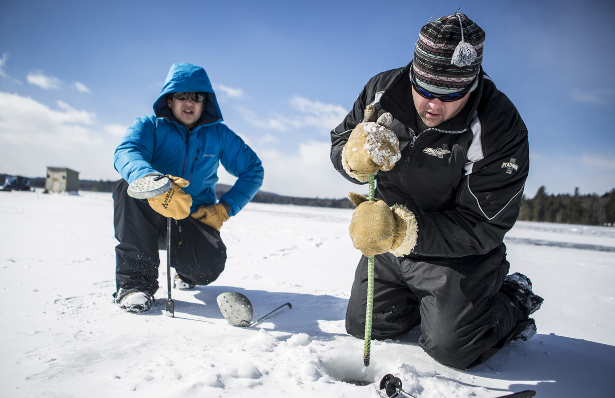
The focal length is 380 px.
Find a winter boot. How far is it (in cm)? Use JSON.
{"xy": [522, 293], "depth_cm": 124.7}
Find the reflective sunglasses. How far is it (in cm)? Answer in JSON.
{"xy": [437, 96], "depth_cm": 106.8}
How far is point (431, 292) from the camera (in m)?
1.174
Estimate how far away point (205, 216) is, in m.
1.648
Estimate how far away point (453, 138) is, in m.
1.132
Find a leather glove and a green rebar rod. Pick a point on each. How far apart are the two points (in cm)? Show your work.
Leather glove: at (371, 146), depth ≈ 99.6 cm
Green rebar rod: at (368, 294), depth ≈ 100.6 cm
Offset in the image plane ≈ 39.5 cm
Depth offset = 100.6 − 99.6 = 1.0 cm
Total distance = √(offset in the image plane² + depth offset²) = √(39.5² + 1.0²) = 39.5 cm
